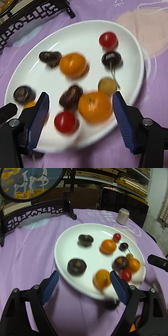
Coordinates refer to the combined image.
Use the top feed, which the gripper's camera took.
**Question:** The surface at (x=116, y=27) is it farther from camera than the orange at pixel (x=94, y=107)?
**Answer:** yes

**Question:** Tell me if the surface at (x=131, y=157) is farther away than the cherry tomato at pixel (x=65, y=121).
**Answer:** no

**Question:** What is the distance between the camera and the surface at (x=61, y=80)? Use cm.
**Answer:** 25.4 centimeters

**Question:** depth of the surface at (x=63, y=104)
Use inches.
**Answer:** 7.4 inches

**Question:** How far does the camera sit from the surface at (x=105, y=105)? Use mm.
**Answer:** 159 millimeters

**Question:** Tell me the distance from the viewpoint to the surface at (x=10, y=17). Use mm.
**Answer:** 406 millimeters

